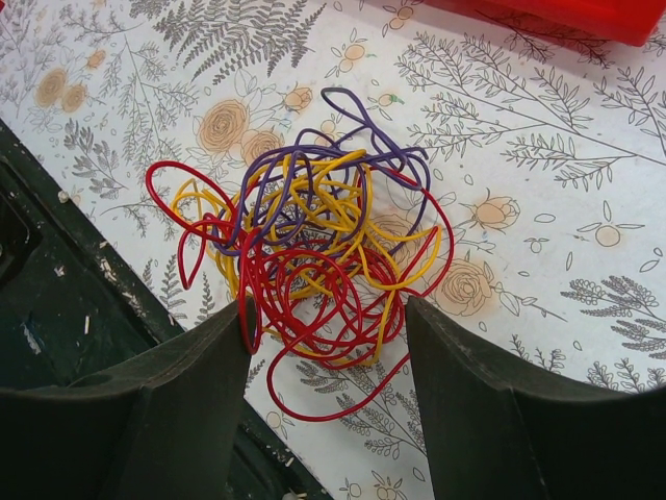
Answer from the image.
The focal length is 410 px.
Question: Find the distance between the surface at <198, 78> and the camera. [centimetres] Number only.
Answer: 29.6

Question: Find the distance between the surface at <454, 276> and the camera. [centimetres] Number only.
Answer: 19.3

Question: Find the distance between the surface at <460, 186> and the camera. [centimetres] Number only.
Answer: 20.3

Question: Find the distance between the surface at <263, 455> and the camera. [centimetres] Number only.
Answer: 21.1

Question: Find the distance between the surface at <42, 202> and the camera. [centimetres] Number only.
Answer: 33.7

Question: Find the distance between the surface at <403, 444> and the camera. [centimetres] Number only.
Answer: 18.3

